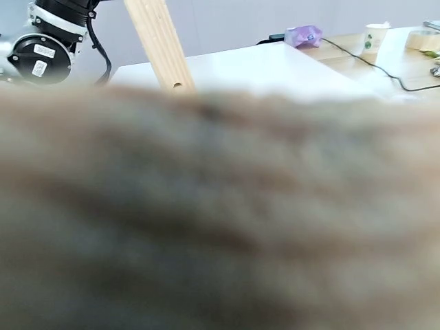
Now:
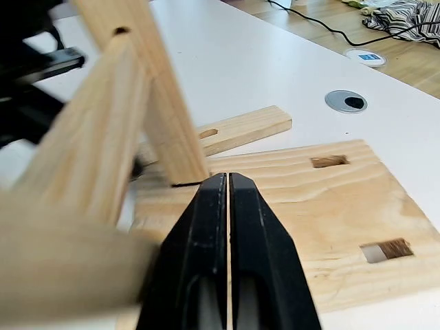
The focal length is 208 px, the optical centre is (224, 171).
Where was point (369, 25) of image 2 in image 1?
[435, 73]
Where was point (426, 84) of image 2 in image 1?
out of view
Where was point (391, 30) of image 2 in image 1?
out of view
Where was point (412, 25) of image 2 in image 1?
out of view
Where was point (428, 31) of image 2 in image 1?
out of view
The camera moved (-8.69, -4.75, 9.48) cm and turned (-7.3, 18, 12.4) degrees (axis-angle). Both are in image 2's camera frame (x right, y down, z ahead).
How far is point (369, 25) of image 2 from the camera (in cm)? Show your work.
Same point in image 1: (435, 73)
Lens distortion: too large to triangulate
Estimated depth ≈ 57.0 cm
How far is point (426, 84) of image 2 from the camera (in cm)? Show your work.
Same point in image 1: out of view, so can't triangulate
Estimated depth ≈ 38.5 cm
